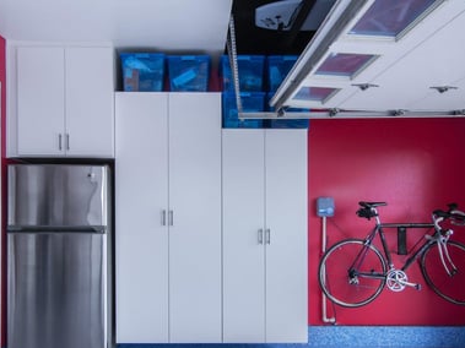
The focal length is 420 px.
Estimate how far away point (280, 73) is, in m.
3.53
